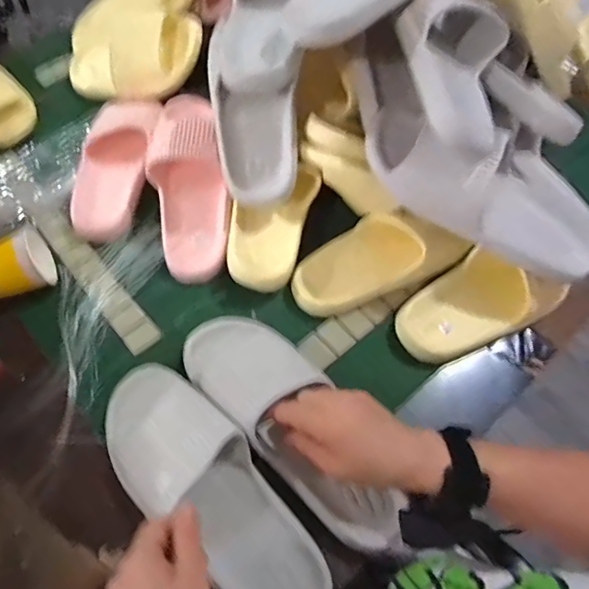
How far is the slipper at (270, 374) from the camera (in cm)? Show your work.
Edges: (200, 325), (408, 551)
Physical span across the line of sight ≈ 30.8 cm
Apparent span = √((408 - 200)² + (551 - 325)²) = 307 px
Focal length ≈ 460 px
Distance = focal length · physical span / apparent span = 460 · 30.8 / 307 = 46.1 cm
